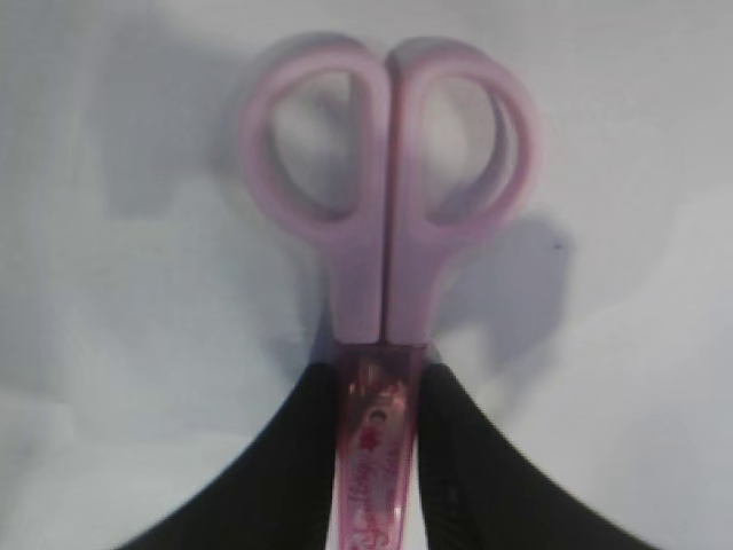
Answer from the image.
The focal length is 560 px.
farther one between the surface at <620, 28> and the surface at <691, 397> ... surface at <691, 397>
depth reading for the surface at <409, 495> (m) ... 0.13
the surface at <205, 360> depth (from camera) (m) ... 0.12
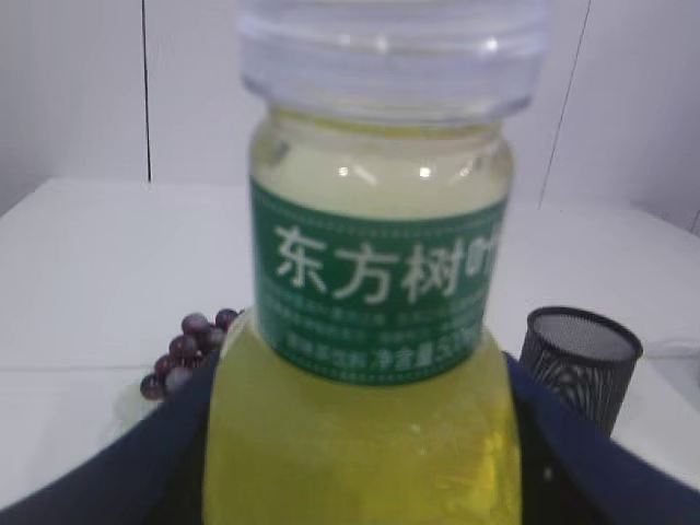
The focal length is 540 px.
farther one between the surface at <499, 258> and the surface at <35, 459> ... surface at <499, 258>
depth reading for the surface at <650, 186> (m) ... 1.16
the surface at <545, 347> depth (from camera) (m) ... 0.40
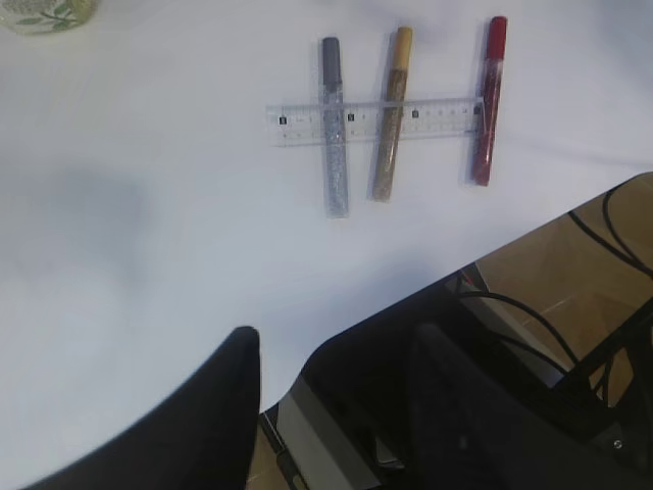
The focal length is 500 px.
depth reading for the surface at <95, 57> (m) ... 0.34
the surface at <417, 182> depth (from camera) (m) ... 0.39
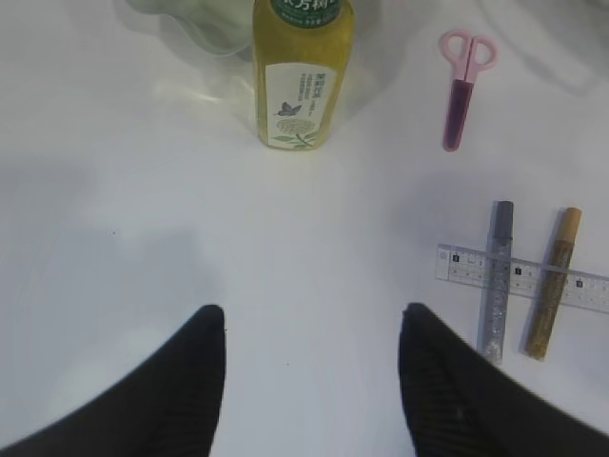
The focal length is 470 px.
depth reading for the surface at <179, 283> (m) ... 0.36
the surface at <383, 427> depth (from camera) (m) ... 0.34
